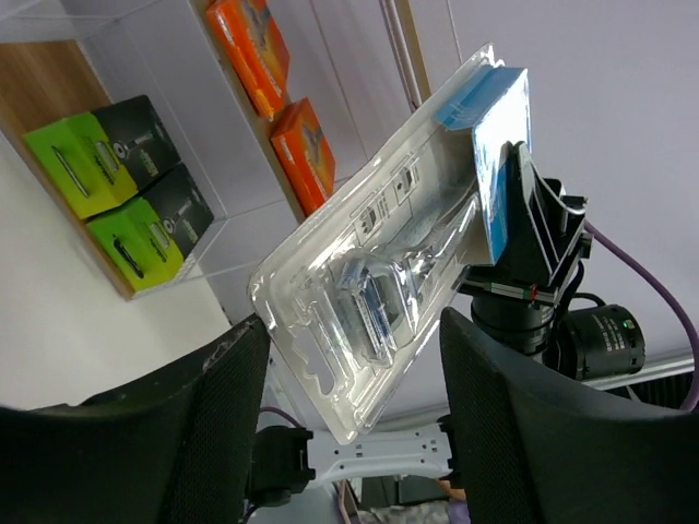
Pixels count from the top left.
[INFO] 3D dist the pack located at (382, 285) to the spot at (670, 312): 84.4 cm
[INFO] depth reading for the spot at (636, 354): 31.4 cm
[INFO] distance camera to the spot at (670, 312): 78.3 cm
